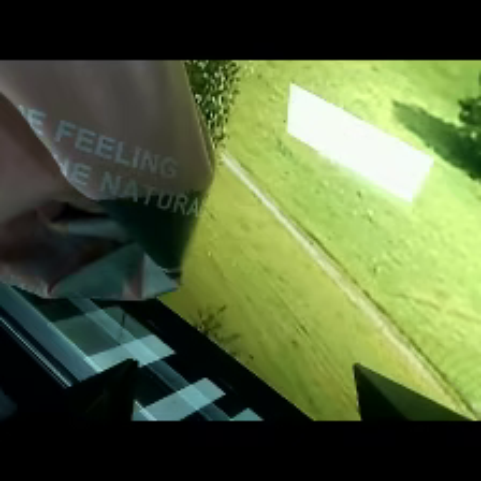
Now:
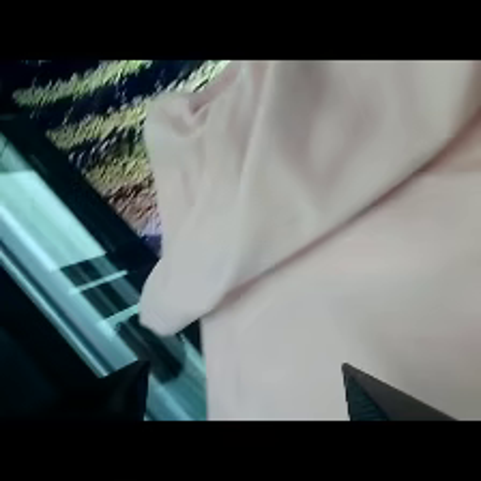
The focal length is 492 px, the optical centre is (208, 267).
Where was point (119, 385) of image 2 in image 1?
on the gripper
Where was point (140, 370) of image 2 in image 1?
on the gripper
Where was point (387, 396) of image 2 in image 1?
on the gripper
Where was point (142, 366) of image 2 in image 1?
on the gripper
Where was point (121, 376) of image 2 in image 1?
on the gripper
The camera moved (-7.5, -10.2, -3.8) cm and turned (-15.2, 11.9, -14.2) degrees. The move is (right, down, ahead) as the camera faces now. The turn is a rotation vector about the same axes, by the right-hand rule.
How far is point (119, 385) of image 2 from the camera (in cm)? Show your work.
In image 1: it moves with the camera, so can't triangulate
Estimated depth ≈ 14.0 cm
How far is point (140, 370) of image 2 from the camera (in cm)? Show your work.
In image 1: it moves with the camera, so can't triangulate
Estimated depth ≈ 15.5 cm
